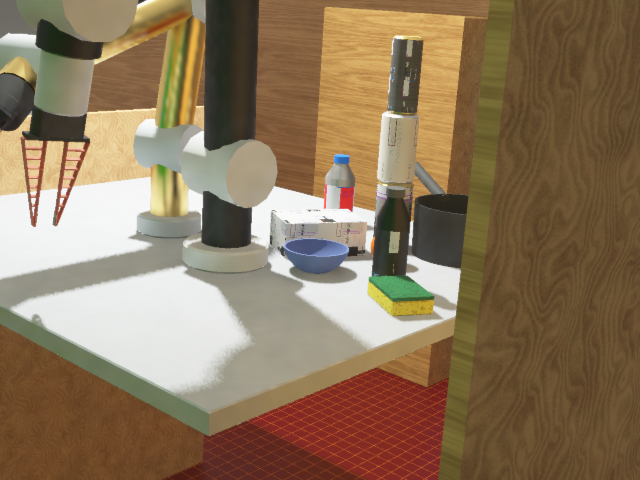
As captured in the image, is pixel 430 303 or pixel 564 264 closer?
pixel 564 264

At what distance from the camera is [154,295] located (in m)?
1.293

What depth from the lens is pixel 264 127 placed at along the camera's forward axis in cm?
555.9

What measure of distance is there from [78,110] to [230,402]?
0.446 meters

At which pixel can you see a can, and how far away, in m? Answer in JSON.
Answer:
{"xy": [405, 75], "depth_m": 1.532}

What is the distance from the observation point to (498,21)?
25.00 inches

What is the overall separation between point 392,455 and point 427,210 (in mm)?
1231

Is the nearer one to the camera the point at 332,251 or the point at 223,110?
the point at 223,110

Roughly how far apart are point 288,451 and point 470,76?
128.4 cm

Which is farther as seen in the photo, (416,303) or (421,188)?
(421,188)

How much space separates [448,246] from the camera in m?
1.523

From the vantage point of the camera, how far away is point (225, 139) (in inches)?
54.51

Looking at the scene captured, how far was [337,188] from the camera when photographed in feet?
5.667

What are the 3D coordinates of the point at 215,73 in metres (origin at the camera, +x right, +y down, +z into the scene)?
(-0.160, -0.255, 1.362)

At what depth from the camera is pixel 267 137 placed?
556.1 centimetres

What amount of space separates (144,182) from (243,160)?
0.727 m

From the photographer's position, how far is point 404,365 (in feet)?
10.120

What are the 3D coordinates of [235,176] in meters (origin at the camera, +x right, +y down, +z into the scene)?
(-0.131, -0.098, 1.375)

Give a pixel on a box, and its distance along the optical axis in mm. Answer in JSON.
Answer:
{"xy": [318, 228], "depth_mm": 1523}
